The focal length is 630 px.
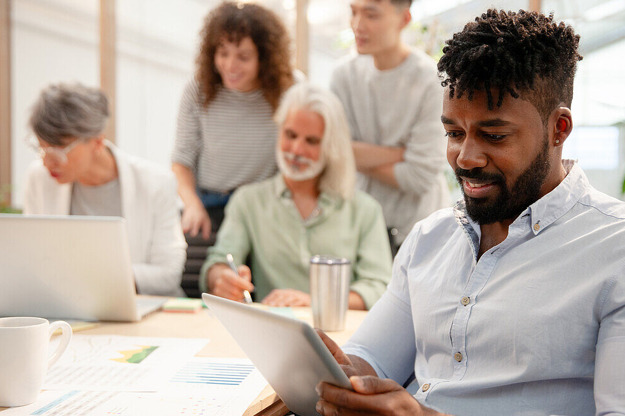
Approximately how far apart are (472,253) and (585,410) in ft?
1.10

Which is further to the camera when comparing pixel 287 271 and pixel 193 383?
pixel 287 271

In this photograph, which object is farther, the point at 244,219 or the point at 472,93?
the point at 244,219

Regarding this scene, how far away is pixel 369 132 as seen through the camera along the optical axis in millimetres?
2749

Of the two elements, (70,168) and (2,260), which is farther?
(70,168)

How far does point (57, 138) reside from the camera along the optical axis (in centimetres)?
232

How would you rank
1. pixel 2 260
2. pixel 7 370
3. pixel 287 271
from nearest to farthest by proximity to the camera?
pixel 7 370 → pixel 2 260 → pixel 287 271

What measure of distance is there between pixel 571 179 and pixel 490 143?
172 mm

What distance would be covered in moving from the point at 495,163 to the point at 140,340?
852 mm

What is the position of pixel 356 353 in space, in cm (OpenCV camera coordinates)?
(9, 29, 126)

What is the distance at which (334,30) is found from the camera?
13.0ft

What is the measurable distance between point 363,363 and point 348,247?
0.99 metres

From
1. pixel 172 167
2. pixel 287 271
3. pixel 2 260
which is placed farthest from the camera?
pixel 172 167

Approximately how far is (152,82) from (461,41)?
386 centimetres

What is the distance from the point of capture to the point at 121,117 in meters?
4.69

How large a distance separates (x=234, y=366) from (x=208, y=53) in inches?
72.9

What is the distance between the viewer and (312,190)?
2364 millimetres

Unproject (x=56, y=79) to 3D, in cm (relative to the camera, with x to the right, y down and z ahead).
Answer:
(-198, -99, 494)

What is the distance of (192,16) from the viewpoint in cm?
454

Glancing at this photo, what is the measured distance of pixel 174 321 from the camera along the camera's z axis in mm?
1599

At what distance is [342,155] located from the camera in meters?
2.32

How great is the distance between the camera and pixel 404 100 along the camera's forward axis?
265 cm

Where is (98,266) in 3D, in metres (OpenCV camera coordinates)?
(-0.49, 0.13, 1.46)
